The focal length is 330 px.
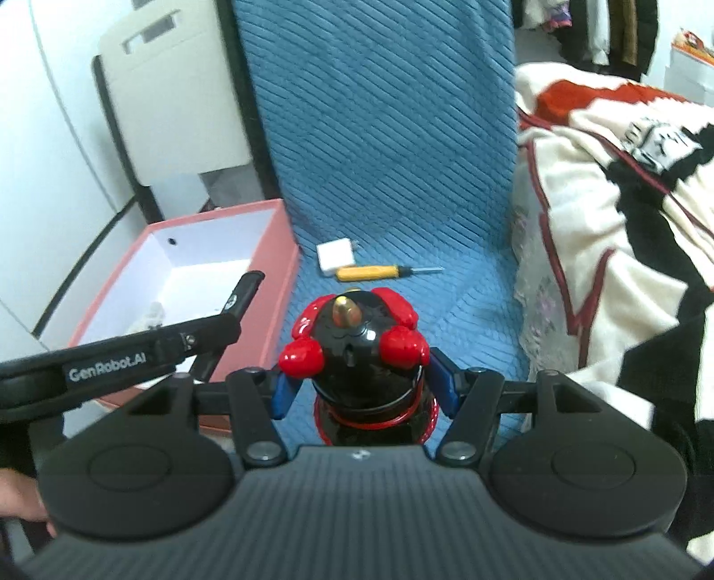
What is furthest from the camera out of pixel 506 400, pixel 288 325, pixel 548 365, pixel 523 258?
pixel 288 325

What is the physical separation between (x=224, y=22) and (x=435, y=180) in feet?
1.322

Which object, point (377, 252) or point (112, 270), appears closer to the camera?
point (377, 252)

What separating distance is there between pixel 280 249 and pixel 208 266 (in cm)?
22.7

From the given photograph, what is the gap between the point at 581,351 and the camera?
0.251 metres

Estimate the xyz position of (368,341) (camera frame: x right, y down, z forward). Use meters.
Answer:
(0.002, 0.023, 0.112)

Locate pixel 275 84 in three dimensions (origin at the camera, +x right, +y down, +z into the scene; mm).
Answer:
(-122, -269, 396)

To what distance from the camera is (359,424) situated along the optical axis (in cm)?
12.5

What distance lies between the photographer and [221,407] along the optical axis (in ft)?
0.272

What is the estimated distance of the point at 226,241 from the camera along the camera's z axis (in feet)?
1.898

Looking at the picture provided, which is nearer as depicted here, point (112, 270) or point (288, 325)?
point (288, 325)

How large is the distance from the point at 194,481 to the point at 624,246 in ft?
1.151

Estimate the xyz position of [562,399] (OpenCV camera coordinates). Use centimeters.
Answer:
(5.4, 3.4, 7.3)

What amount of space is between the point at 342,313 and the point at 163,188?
909 millimetres

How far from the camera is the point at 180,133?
479mm

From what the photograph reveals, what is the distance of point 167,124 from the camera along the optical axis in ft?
1.539

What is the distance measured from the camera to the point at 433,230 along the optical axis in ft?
1.693

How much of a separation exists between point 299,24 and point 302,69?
6.7cm

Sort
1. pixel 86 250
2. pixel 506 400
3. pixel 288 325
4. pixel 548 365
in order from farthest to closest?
1. pixel 86 250
2. pixel 288 325
3. pixel 548 365
4. pixel 506 400

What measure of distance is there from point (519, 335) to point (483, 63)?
36.2 centimetres

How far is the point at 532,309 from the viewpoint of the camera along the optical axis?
1.248 feet

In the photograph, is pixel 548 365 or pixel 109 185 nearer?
pixel 548 365

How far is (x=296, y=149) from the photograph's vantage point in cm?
46.0
